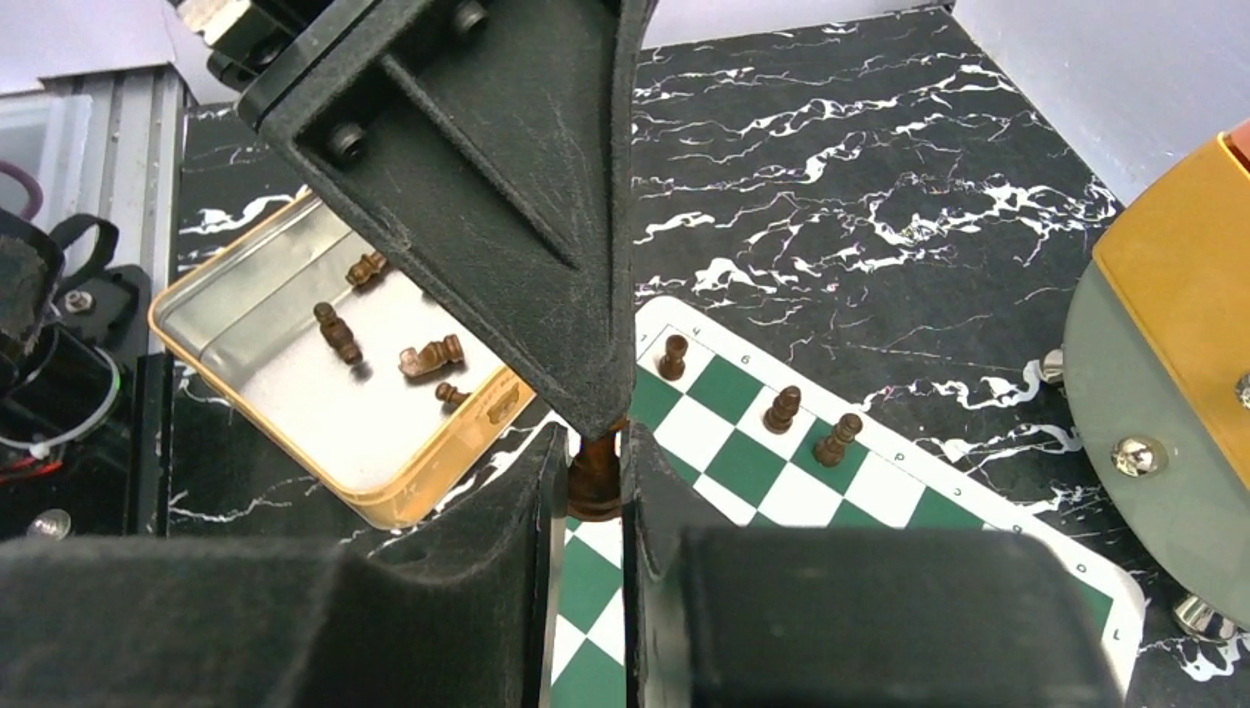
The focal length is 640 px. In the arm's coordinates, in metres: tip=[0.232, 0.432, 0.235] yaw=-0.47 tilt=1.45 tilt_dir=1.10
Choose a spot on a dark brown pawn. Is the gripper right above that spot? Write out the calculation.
Dark brown pawn: at (779, 416)
Where the gripper would land: (592, 436)
Offset right in the picture ≈ 0.108 m
Offset up in the picture ≈ 0.108 m
Picture right, in the arm's axes = (cos(yaw), sin(yaw)) = (cos(-0.47), sin(-0.47)) = (0.892, -0.453)
Picture up, in the arm's axes = (-sin(yaw), cos(yaw)) = (0.453, 0.892)
Move = offset right · picture right + offset up · picture up = 0.108 · (0.892, -0.453) + 0.108 · (0.453, 0.892) = (0.145, 0.047) m
Target = tip + move = (0.232, 0.432) + (0.145, 0.047) = (0.377, 0.479) m
Length of the move = √(0.145² + 0.047²) = 0.152 m
Lined up (within 0.02 m)? 0.152 ≥ 0.02, so no
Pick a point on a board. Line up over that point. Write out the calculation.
Board: at (752, 471)
Where the gripper would land: (592, 436)
Offset right in the picture ≈ 0.095 m
Offset up in the picture ≈ 0.083 m (measured in the arm's xy plane; from this camera angle, the point appears below the landing spot)
Picture right, in the arm's axes = (cos(yaw), sin(yaw)) = (cos(-0.47), sin(-0.47)) = (0.892, -0.453)
Picture up, in the arm's axes = (-sin(yaw), cos(yaw)) = (0.453, 0.892)
Move = offset right · picture right + offset up · picture up = 0.095 · (0.892, -0.453) + 0.083 · (0.453, 0.892) = (0.122, 0.031) m
Target = tip + move = (0.232, 0.432) + (0.122, 0.031) = (0.354, 0.463) m
Length of the move = √(0.122² + 0.031²) = 0.126 m
Lined up before moving (within 0.02 m)? 0.126 ≥ 0.02, so no
